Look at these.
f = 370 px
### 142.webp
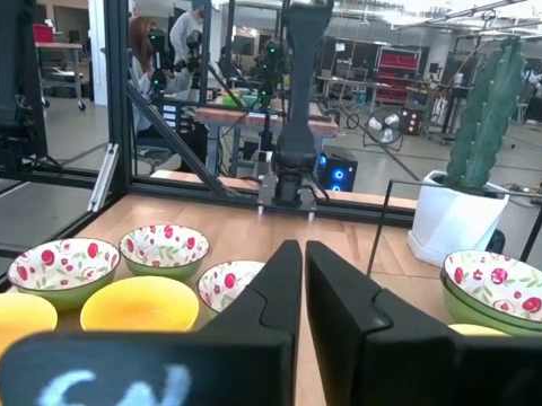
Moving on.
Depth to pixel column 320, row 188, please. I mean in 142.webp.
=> 787 millimeters
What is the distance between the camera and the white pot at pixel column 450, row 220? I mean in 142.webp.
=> 586 millimeters
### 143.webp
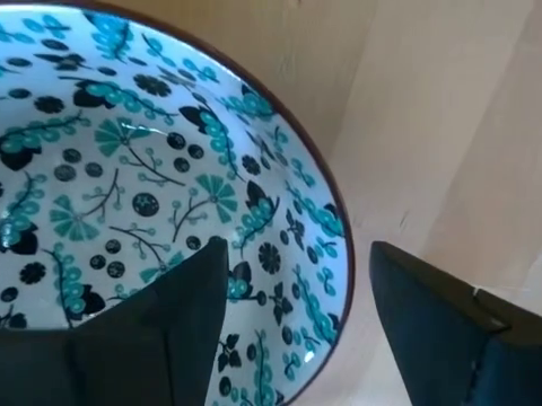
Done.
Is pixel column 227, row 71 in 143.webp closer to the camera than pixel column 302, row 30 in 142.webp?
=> yes
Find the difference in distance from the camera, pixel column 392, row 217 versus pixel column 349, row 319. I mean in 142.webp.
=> 712 millimeters
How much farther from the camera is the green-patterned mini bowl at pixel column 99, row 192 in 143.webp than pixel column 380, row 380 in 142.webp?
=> 81 millimeters
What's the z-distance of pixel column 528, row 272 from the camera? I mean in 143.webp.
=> 167 millimeters
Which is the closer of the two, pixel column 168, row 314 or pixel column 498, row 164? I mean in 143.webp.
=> pixel column 168, row 314
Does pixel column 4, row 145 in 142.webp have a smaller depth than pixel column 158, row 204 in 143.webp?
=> no
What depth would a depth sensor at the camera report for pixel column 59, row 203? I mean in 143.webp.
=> 131 millimeters
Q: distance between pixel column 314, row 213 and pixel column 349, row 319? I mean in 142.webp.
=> 709 millimeters
